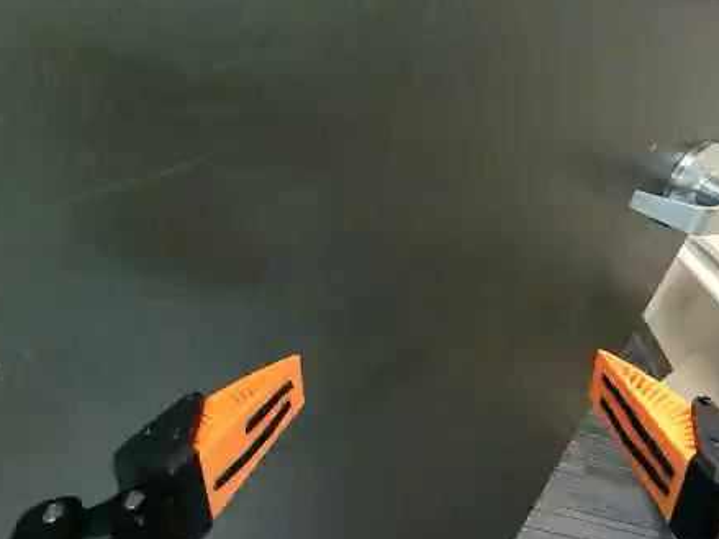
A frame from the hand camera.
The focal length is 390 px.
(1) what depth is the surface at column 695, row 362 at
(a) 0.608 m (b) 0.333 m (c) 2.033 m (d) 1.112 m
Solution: d
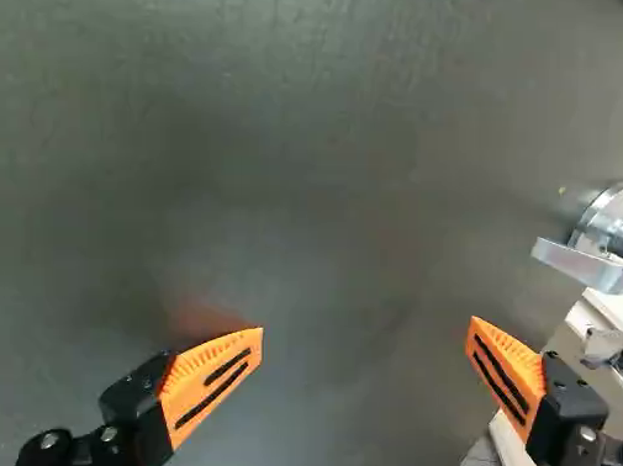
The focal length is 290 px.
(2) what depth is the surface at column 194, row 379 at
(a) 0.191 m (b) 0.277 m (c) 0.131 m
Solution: c
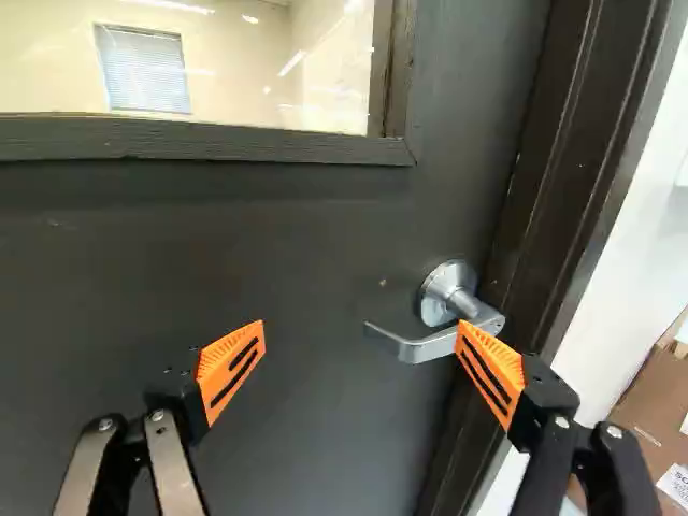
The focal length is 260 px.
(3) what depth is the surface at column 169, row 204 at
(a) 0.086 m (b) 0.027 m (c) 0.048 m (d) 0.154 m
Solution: d
